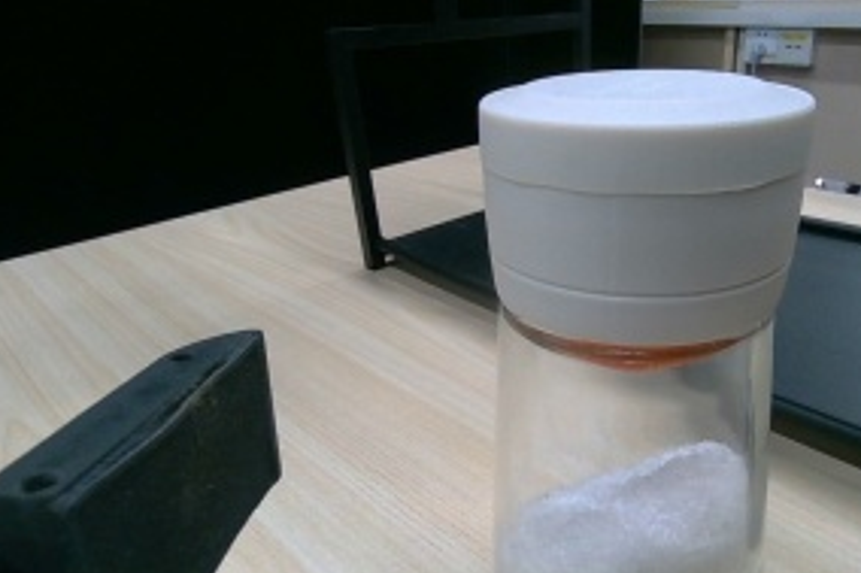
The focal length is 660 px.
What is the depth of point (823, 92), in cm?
157.5
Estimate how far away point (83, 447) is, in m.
0.062
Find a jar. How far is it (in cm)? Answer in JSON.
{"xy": [644, 162], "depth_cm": 9.5}
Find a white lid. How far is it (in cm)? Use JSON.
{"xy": [632, 268], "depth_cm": 10.3}
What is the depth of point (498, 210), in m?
0.112
